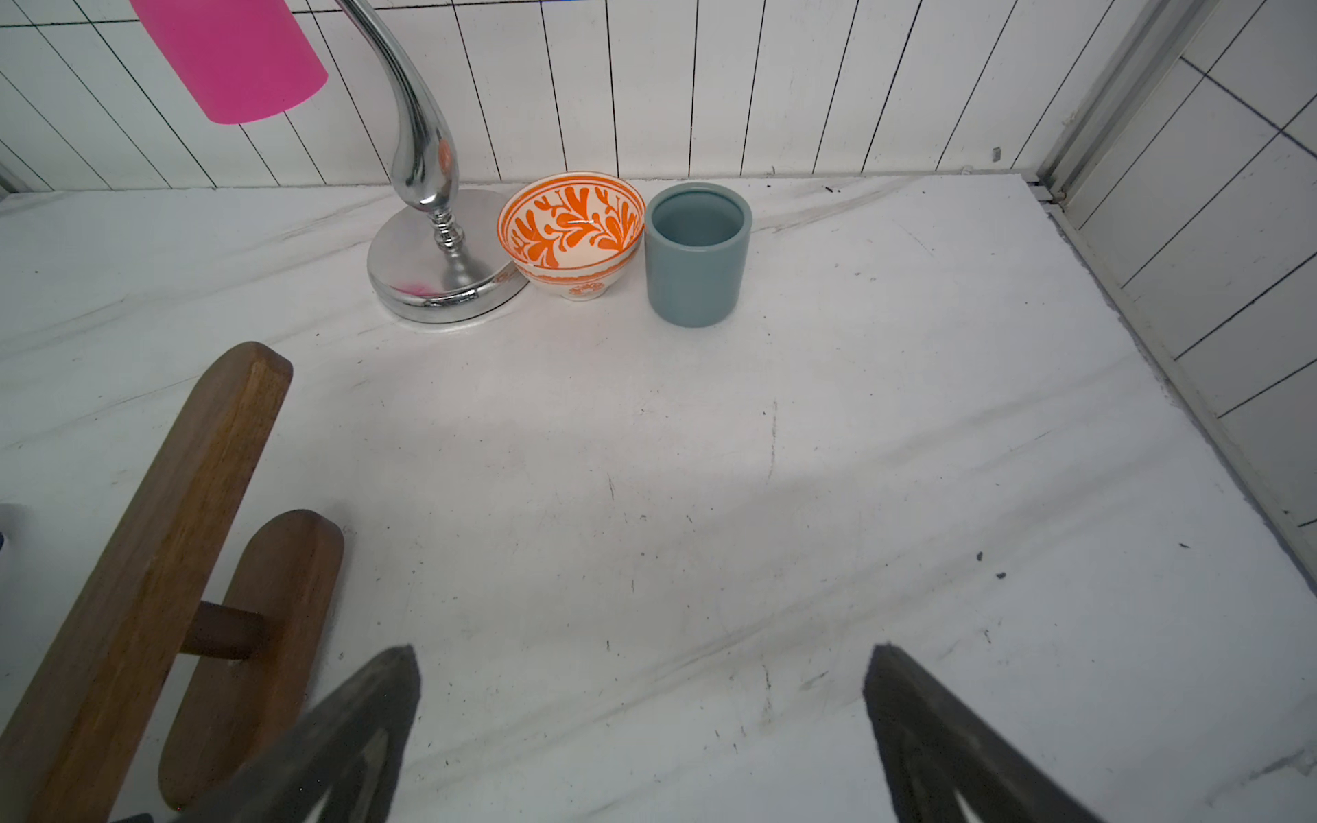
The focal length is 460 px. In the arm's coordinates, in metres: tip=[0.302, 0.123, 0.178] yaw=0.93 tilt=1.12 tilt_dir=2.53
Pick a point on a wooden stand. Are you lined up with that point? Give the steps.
Wooden stand: pixel (139, 615)
Spot straight below the gripper: (660, 741)
Gap right in the picture: about -0.175 m
Gap up in the picture: about 0.024 m
Picture right, in the arm's axes = (cos(yaw), sin(yaw)) = (cos(0.93), sin(0.93)) = (0.598, 0.802)
Picture up, in the arm's axes = (-sin(yaw), cos(yaw)) = (-0.802, 0.598)
Move = gap right * picture right + gap up * picture up = -0.175 * (0.598, 0.802) + 0.024 * (-0.802, 0.598) = (-0.124, -0.126) m
Target = tip + move = (0.302, 0.123) + (-0.124, -0.126) = (0.178, -0.003) m
Distance to move = sqrt((-0.124)^2 + (-0.126)^2) = 0.177 m
Lined up (within 0.02 m)? 0.177 >= 0.02, so no
